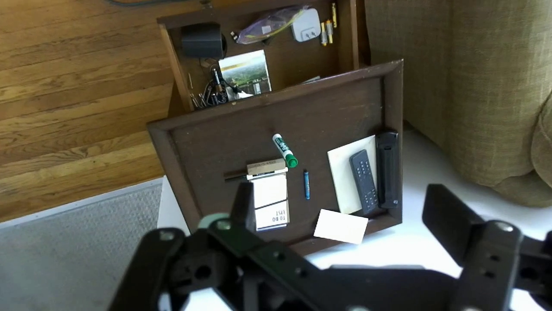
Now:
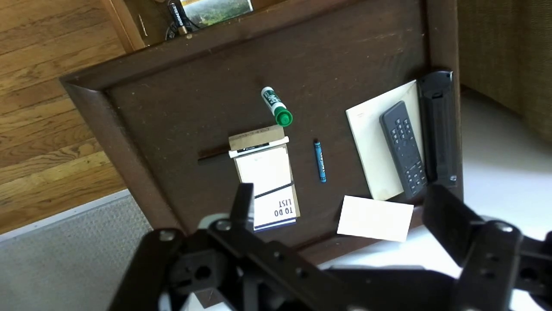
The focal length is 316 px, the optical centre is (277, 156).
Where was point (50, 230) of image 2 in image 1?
[51, 220]
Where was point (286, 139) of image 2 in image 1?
[286, 169]
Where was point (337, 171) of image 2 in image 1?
[318, 192]
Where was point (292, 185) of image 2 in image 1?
[286, 200]
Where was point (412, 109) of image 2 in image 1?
[371, 154]
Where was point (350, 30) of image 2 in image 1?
[334, 101]
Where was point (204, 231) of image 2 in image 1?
on the gripper
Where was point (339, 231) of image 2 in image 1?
[314, 234]
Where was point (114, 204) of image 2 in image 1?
[112, 200]
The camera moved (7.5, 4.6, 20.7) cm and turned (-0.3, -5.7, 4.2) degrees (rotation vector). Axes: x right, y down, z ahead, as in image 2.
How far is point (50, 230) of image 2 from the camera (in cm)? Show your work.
Match in image 1: (51, 220)
Lens distortion: small
With the camera's turn undone = (51, 220) rotated by (0.3, 5.7, -4.2) degrees = (100, 229)
Shift in x = 100 - 50 = 50 px
Pixels from centre = 100 - 277 = -177 px
Depth = (focal length * move right - pixels from centre * move ahead) / shift = (316 * 7.5 - (-177) * 20.7) / 50 = (2370 - (-3663.9)) / 50 = 6033.9 / 50 = 120.7 cm
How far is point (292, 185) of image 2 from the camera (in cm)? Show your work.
Match in image 1: (286, 200)
Lens distortion: small
With the camera's turn undone = (286, 200) rotated by (0.3, 5.7, -4.2) degrees = (321, 197)
Shift in x = 321 - 292 = 29 px
Pixels from centre = 321 - 277 = 44 px
Depth = (focal length * move right - pixels from centre * move ahead) / shift = (316 * 7.5 - 44 * 20.7) / 29 = (2370 - 910.8) / 29 = 1459.2 / 29 = 50.3 cm
